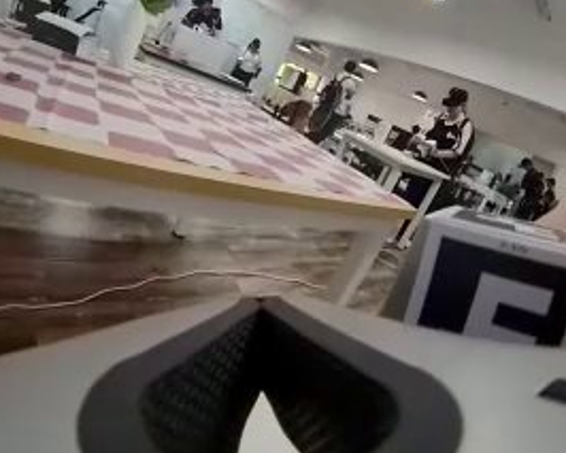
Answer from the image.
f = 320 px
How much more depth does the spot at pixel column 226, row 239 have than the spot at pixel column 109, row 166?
About 1.404 meters.
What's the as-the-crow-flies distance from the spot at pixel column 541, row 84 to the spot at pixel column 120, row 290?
About 5.027 meters.
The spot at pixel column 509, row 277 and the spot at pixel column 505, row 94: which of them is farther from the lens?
The spot at pixel column 505, row 94.
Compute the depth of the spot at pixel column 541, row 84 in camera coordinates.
About 3.404 meters.
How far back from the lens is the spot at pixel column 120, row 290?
About 1.056 meters.
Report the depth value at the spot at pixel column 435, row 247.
About 0.118 meters.
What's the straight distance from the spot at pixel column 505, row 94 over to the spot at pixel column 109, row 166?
About 5.060 meters.
